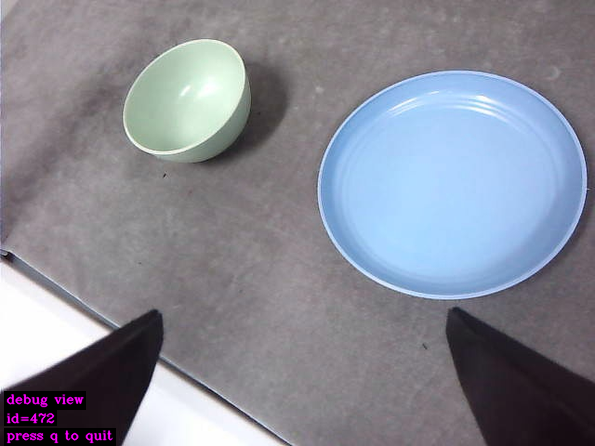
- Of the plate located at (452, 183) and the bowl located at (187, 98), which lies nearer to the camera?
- Should be the plate.
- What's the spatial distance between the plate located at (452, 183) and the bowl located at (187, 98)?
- Estimated: 29.9 cm.
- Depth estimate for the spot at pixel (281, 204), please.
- 39.6 cm from the camera.
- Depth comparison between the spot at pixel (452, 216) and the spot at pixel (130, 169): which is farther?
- The spot at pixel (130, 169) is further away.
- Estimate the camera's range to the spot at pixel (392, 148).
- That's 37.8 cm.
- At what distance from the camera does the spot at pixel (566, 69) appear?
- Looks like 36.1 cm.
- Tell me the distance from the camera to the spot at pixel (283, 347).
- Depth: 34.3 cm.
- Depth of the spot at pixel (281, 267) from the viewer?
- 37.1 cm, roughly.
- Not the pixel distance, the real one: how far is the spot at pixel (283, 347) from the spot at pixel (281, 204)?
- They're about 13.1 cm apart.
